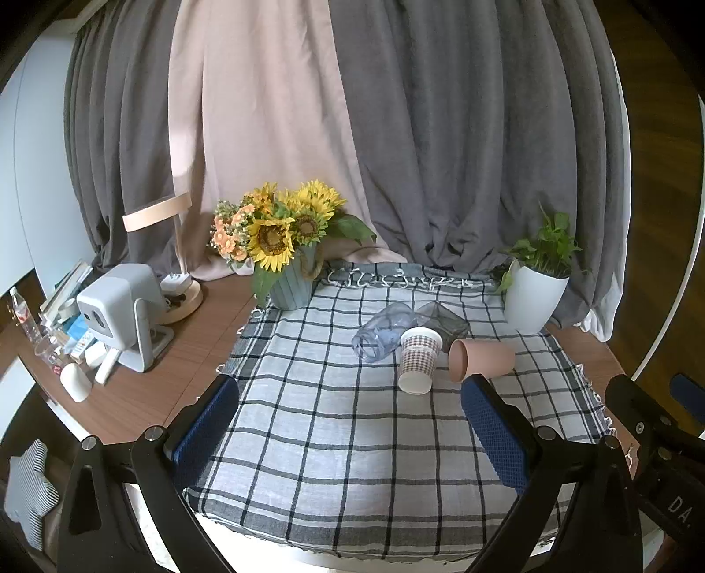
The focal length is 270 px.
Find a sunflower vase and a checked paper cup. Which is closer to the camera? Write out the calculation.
Sunflower vase: pixel (293, 282), depth ≈ 55.4 cm
Checked paper cup: pixel (419, 362), depth ≈ 39.0 cm
Compare the depths: 39.0 < 55.4
Answer: checked paper cup
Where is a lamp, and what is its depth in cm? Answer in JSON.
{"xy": [194, 297], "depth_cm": 59.9}
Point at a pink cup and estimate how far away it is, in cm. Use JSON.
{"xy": [483, 358], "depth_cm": 38.3}
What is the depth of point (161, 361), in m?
0.452
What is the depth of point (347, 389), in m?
0.416
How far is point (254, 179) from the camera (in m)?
0.569
